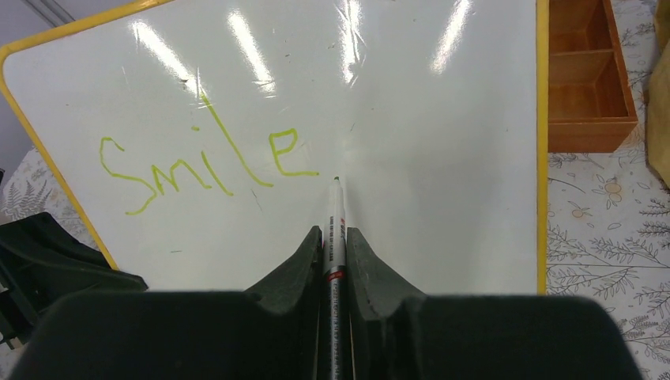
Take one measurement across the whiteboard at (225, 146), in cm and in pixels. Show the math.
Physical span ~ 34.8 cm
Opposite edges: (38, 146), (536, 146)
Span in pixels = 536 - 38 = 498 px
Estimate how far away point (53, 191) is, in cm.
52.0
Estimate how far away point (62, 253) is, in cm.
30.2
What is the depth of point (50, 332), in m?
0.032
